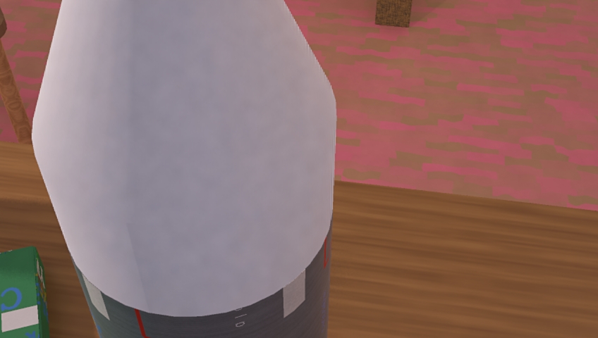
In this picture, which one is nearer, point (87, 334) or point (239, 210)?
point (239, 210)

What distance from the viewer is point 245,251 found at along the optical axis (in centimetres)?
18.1

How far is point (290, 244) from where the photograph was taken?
191mm

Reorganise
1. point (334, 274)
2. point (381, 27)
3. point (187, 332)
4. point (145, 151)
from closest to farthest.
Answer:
point (145, 151), point (187, 332), point (334, 274), point (381, 27)

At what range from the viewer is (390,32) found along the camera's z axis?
1.89m

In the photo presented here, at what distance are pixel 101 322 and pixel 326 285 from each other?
2.59 inches

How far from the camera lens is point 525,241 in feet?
1.32

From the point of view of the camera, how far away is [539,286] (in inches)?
15.02

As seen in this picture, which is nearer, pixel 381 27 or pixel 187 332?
pixel 187 332

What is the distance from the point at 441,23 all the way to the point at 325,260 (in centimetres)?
176.8

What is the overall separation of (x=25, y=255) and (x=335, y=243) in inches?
6.03

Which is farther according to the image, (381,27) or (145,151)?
(381,27)

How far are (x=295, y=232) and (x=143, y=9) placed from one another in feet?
0.22

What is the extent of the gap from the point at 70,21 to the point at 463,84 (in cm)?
165.3

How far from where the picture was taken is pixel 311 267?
8.21 inches

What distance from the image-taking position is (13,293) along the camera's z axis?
0.36m

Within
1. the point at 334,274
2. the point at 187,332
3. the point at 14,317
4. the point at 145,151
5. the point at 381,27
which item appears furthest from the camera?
the point at 381,27

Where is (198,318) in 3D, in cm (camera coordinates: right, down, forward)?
(-2.5, 3.8, 19.6)

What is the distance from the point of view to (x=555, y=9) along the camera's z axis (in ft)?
6.40

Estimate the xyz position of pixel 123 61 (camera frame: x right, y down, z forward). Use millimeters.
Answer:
(-35, -22, 156)

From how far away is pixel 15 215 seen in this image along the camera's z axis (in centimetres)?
41.4

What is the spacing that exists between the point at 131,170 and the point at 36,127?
0.04 metres

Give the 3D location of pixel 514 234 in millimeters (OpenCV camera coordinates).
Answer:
(113, 34, 404)
